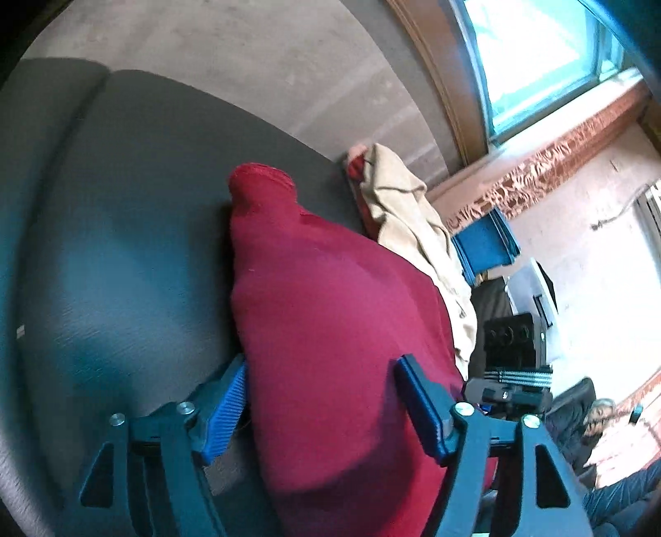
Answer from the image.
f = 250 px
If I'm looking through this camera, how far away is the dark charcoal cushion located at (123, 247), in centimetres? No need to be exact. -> 13 centimetres
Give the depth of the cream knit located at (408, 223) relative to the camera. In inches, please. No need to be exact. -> 17 inches
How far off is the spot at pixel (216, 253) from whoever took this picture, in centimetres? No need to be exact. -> 19 centimetres
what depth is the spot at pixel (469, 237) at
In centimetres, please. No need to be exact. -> 86 centimetres
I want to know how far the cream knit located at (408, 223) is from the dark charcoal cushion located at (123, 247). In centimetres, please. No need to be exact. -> 41 centimetres
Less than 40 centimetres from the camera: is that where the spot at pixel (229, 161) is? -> yes
